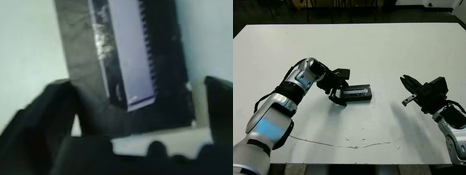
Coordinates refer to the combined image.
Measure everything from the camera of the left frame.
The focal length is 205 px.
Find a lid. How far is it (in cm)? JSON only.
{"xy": [126, 26], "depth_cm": 9.1}
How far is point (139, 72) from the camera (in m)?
0.092
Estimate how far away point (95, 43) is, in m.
0.093
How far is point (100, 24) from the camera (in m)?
0.092
